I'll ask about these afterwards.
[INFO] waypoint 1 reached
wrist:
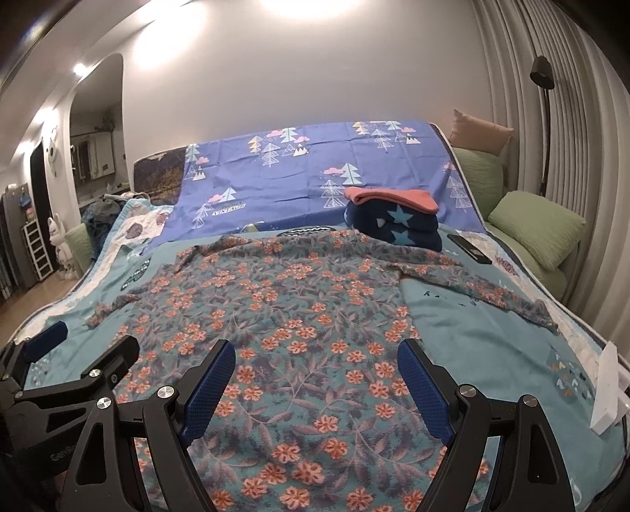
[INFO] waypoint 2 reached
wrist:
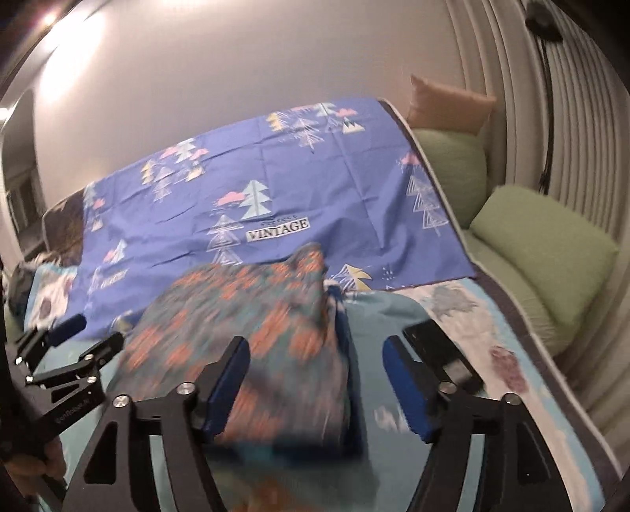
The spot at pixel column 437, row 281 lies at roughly 19.4 in from the camera.
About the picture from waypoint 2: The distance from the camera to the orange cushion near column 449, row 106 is 26.1 in.
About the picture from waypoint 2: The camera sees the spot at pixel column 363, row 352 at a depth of 12.5 in.
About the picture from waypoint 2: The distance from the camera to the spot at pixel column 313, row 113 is 31.3 in.
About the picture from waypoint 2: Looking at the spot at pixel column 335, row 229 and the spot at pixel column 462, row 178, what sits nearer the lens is the spot at pixel column 335, row 229.
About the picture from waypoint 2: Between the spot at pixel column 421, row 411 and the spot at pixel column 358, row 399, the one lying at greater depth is the spot at pixel column 358, row 399.
